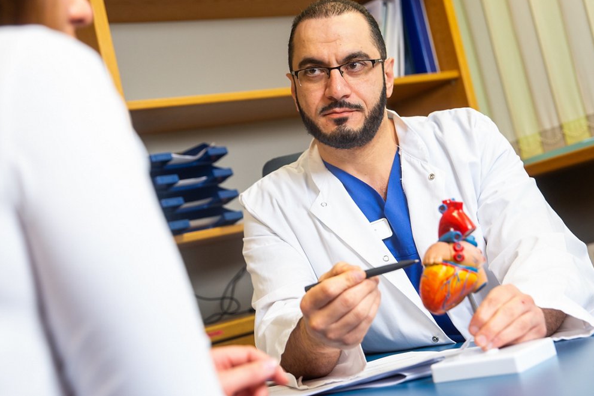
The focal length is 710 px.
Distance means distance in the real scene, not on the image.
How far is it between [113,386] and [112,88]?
194 millimetres

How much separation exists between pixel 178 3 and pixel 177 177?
28.4 inches

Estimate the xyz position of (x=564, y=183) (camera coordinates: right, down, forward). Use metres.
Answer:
(1.06, -0.06, 2.83)

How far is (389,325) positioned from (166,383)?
123 centimetres

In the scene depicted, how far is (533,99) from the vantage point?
2.89 m

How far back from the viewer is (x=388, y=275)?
1600 millimetres

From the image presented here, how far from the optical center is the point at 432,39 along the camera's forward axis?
114 inches

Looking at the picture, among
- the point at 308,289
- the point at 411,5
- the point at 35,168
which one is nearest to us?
the point at 35,168

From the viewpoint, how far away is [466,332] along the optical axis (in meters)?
1.57

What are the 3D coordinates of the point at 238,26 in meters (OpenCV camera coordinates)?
(-0.24, -0.71, 2.90)

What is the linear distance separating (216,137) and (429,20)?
994 mm

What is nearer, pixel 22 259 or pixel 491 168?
pixel 22 259

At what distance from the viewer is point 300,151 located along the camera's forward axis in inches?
117

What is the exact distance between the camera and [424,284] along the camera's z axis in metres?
1.10

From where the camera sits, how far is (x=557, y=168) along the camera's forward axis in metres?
2.58

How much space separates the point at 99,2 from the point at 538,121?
1755 millimetres

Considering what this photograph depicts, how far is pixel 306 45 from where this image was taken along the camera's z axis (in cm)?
189

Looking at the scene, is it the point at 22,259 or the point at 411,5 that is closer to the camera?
the point at 22,259

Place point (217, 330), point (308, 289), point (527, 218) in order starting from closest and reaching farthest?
point (308, 289)
point (527, 218)
point (217, 330)

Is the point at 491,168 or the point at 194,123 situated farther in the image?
the point at 194,123

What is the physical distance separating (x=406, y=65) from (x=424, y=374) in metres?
2.04

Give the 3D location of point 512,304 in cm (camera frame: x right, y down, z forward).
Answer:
(34, 17, 114)

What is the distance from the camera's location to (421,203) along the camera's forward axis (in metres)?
1.72
